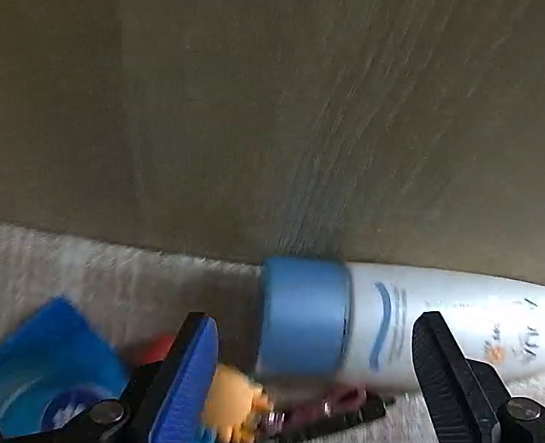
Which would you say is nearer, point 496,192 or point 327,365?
point 496,192

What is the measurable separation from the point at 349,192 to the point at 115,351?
0.329 feet

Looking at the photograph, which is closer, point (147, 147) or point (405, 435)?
point (147, 147)

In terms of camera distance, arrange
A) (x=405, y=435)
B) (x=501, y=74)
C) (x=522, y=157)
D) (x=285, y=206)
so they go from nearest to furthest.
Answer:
(x=501, y=74)
(x=522, y=157)
(x=285, y=206)
(x=405, y=435)

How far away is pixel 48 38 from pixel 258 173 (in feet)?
0.210

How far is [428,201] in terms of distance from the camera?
12.6 centimetres

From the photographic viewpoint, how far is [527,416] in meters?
0.072

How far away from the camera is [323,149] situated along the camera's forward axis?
0.359 feet

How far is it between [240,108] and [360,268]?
0.077 m

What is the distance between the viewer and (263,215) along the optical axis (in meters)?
0.139

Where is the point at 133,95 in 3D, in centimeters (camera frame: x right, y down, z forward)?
(-3.2, -2.8, 9.8)

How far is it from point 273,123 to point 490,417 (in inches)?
3.14

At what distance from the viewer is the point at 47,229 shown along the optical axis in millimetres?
162

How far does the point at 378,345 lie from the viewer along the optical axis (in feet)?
0.477

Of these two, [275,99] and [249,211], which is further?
[249,211]

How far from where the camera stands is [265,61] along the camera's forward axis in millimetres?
87

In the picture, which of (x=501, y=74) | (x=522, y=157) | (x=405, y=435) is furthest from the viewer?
(x=405, y=435)

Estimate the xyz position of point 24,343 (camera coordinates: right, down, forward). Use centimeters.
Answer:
(-9.0, 4.4, 14.3)

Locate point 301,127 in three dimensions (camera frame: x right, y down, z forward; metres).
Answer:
(0.006, -0.022, 0.104)

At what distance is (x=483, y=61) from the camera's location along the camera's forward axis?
0.263 ft

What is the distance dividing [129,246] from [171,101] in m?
0.082

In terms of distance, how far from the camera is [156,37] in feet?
0.273

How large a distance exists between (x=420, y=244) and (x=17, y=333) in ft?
0.483
